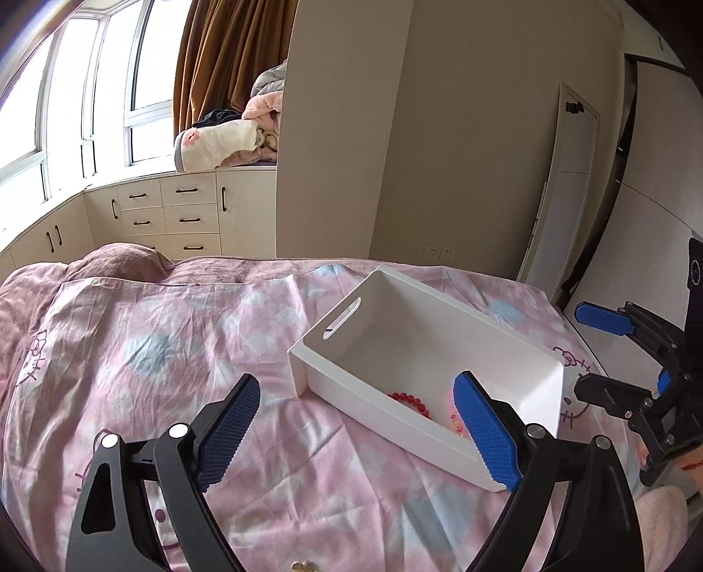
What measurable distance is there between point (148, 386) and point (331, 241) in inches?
34.37

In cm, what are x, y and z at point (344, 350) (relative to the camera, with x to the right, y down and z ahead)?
(-1.4, 6.5, 37.2)

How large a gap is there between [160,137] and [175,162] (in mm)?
884

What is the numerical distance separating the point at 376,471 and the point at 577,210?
1691mm

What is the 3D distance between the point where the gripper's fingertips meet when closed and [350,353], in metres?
0.250

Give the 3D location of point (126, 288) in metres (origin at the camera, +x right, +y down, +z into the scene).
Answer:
(-0.409, -0.028, 0.356)

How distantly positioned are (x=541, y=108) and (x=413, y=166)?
0.740 m

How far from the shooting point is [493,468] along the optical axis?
70mm

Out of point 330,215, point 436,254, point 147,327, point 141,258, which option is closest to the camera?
point 147,327

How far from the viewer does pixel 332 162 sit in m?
0.842

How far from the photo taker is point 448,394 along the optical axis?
33.9 centimetres

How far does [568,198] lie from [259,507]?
1.708 m

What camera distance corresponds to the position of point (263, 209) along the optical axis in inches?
48.48

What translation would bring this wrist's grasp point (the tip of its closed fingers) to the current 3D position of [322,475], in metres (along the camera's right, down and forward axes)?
(-0.033, 0.147, 0.113)

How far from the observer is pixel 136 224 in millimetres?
1158

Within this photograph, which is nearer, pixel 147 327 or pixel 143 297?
pixel 147 327

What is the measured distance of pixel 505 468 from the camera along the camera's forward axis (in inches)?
2.48

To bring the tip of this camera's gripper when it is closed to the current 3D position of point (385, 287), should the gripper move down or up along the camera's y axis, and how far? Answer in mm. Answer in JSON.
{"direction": "up", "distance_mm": 57}

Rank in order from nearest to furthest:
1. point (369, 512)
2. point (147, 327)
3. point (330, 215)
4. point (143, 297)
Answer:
point (369, 512) < point (147, 327) < point (143, 297) < point (330, 215)

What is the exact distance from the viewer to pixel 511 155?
36.33 inches

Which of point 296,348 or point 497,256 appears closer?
point 296,348

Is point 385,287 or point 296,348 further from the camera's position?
point 385,287

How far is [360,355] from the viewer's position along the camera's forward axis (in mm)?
379

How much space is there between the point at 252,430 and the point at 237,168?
1218 mm

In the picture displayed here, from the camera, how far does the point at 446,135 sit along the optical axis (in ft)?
2.881

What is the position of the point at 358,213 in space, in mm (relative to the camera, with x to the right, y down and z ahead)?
(16, -337, 973)

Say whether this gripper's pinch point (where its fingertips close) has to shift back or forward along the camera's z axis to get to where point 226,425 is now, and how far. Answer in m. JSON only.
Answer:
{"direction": "back", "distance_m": 0.051}
